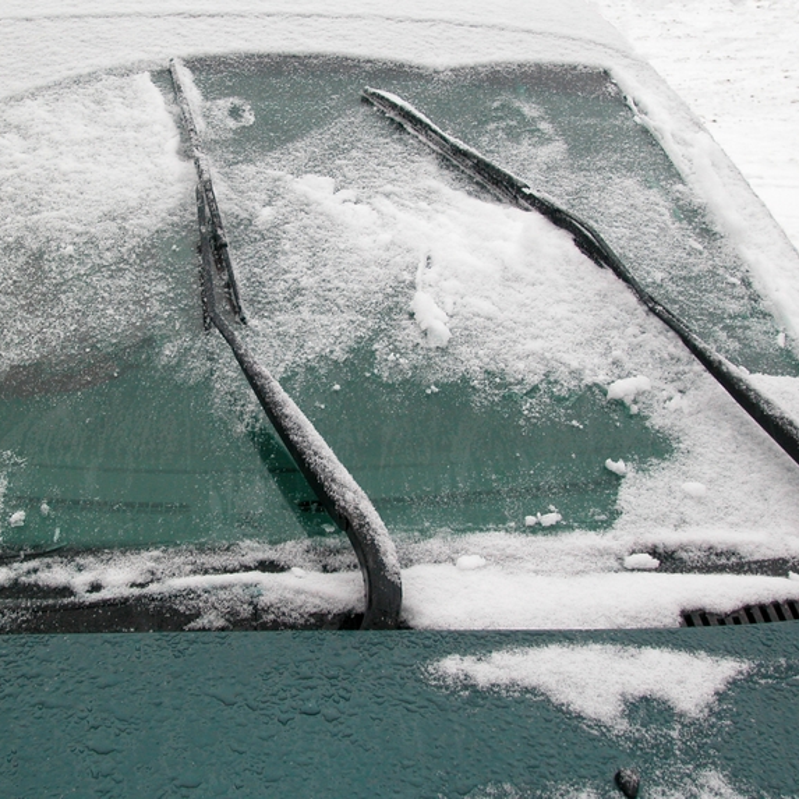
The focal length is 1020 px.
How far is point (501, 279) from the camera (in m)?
1.563
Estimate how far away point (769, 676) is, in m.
1.065
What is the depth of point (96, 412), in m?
1.372
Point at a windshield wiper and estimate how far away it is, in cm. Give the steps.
Location: (283, 406)
Edges: (170, 63), (392, 628)
Apparent size = √((392 - 170)² + (628 - 63)²) = 607 px
True size ≈ 75.0 cm
Depth = focal length × true size / apparent size = 1020 × 75.0 / 607 = 126.0 cm
